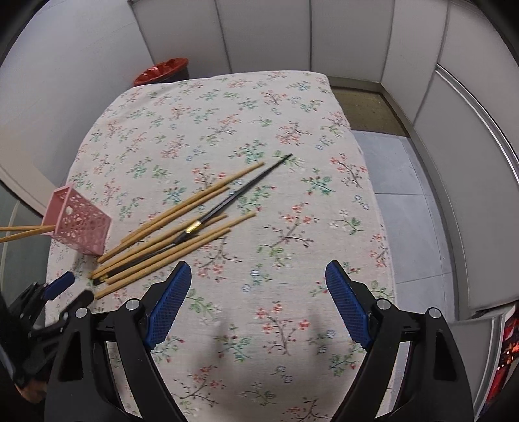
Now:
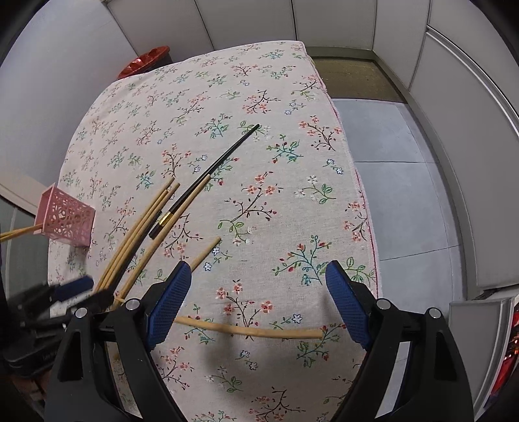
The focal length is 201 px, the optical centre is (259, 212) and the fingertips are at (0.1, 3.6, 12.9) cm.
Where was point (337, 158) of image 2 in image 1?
[364, 195]
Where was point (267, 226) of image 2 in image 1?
[305, 252]
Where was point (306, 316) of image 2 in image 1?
[338, 331]
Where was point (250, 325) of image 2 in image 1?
[287, 342]
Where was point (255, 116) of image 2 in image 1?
[289, 147]
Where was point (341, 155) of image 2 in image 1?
[366, 192]
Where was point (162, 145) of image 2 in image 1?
[192, 162]
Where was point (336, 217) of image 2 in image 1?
[363, 247]
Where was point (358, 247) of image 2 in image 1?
[380, 272]
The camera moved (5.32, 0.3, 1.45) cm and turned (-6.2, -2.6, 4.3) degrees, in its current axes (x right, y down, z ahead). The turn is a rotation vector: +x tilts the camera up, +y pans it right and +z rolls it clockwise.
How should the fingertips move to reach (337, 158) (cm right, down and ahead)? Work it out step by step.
Same point in image 1: (364, 195)
Lens distortion: too large to triangulate
Depth by eye ≈ 20.6 cm
Right of the camera ≈ 8.7 cm
Down from the camera ≈ -6.0 cm
Offset = (right, down, depth) - fingertips = (8.7, -6.0, 20.6) - (0.1, 3.6, 12.9) = (8.6, -9.6, 7.7) cm
Would the fingertips close on that exact spot? no
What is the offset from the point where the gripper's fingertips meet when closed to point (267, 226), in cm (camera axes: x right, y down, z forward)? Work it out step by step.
Same point in image 1: (305, 252)
Lens distortion: small
Without the rotation = (305, 252) rotated by (6.2, 2.6, -4.3) degrees = (316, 226)
Disparity in x = 316 - 267 = 49 px
Pixels from centre = 316 - 259 = 57 px
Depth = (focal length · move right - pixels from centre · move ahead) / disparity = (201 · 5.32 - 57 · 1.45) / 49 = (1069.32 - 82.65) / 49 = 986.67 / 49 = 20.1 cm
Right of the camera = (x - centre x) · depth / focal length = (267 - 259) · 20.1 / 201 = 0.8 cm
Down from the camera = (y - centre y) · depth / focal length = (226 - 212) · 20.1 / 201 = 1.4 cm
Offset = (right, down, depth) - fingertips = (0.8, 1.4, 20.1) - (0.1, 3.6, 12.9) = (0.7, -2.2, 7.2) cm
Would the fingertips close on that exact spot? no
